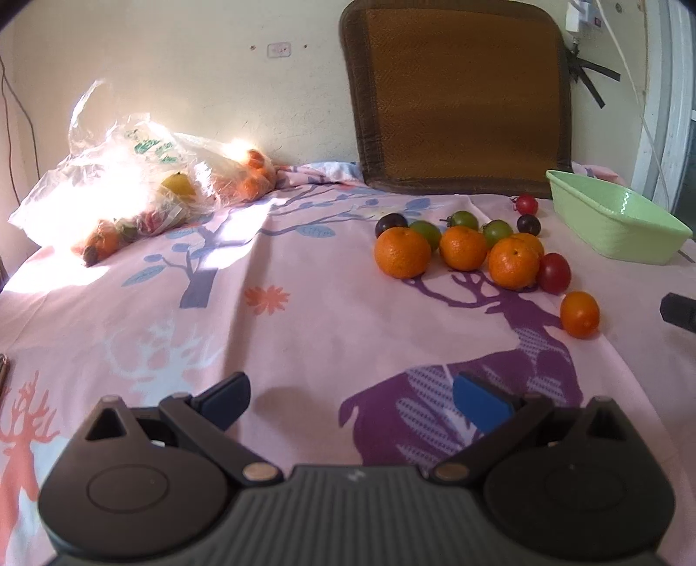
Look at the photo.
In the depth comparison of point (418,71) and point (392,246), the closer one is point (392,246).
In the depth comparison of point (296,163) and point (305,42), the closer one is point (305,42).
In the depth comparison of point (606,247) and point (123,484), the closer one is point (123,484).
